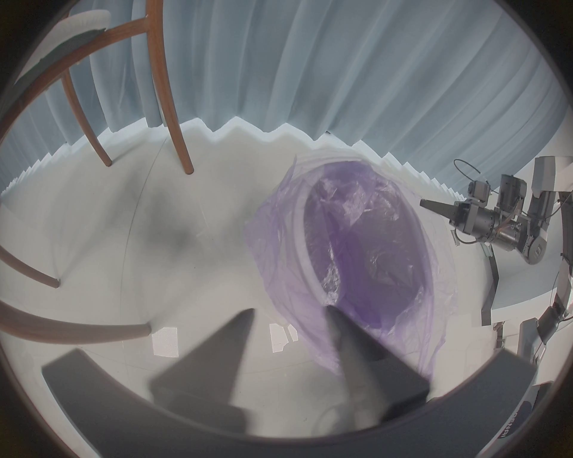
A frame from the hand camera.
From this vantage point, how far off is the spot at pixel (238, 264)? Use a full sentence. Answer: From the lens, the spot at pixel (238, 264) is about 13.5 in away.
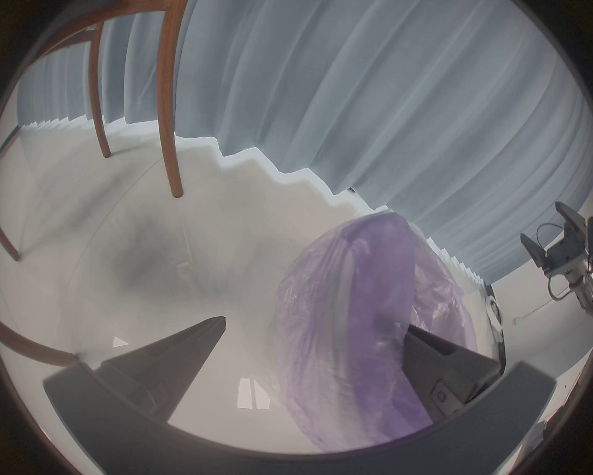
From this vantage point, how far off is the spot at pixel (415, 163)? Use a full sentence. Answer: From the lens, the spot at pixel (415, 163) is about 16.2 in away.
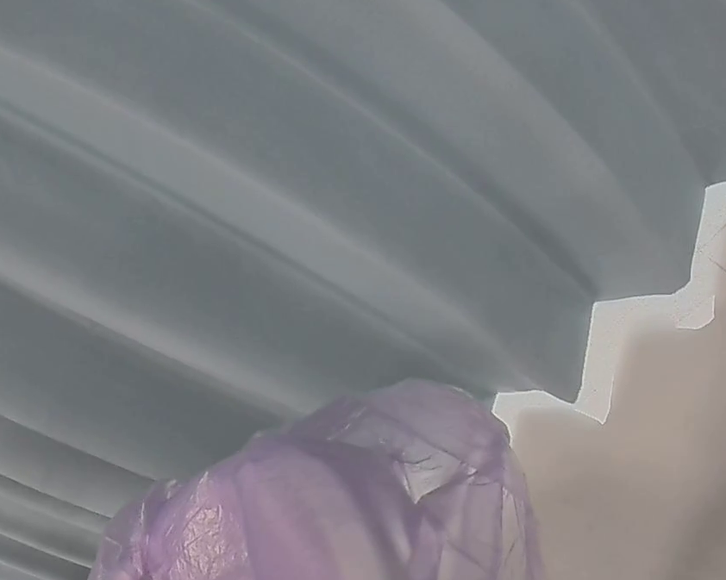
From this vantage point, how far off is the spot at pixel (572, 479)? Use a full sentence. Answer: From the lens, the spot at pixel (572, 479) is about 17.9 in away.
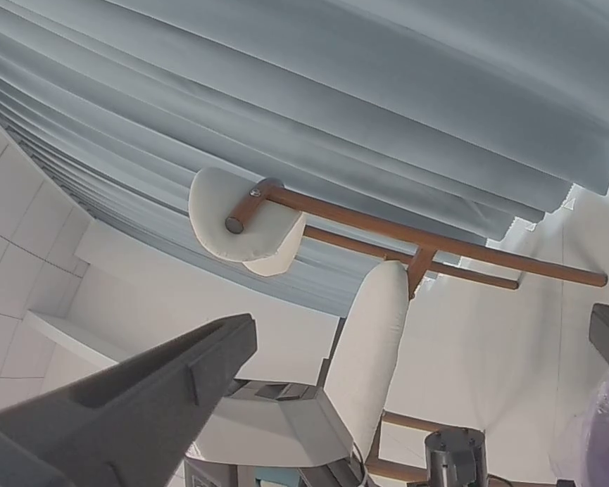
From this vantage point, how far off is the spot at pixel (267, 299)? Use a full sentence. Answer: From the lens, the spot at pixel (267, 299) is about 152.0 in away.
